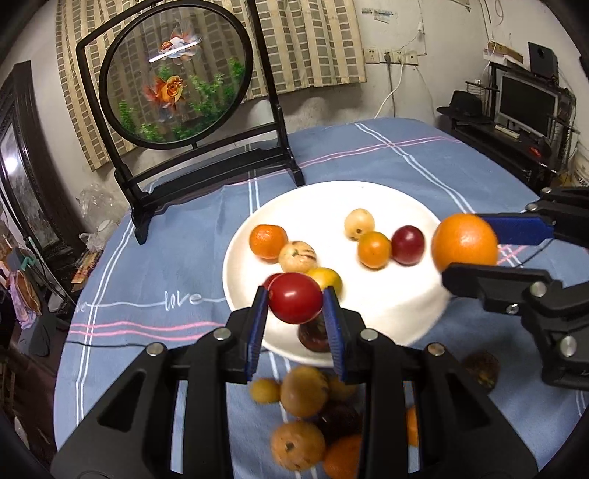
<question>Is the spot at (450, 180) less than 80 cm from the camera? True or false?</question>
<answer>True</answer>
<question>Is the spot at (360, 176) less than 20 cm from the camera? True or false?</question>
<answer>False</answer>
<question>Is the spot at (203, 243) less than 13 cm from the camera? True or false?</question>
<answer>False</answer>
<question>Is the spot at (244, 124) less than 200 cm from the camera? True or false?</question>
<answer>True</answer>
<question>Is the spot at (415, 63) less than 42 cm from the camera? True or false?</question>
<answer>False</answer>
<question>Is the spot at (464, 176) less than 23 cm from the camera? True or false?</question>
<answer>False</answer>
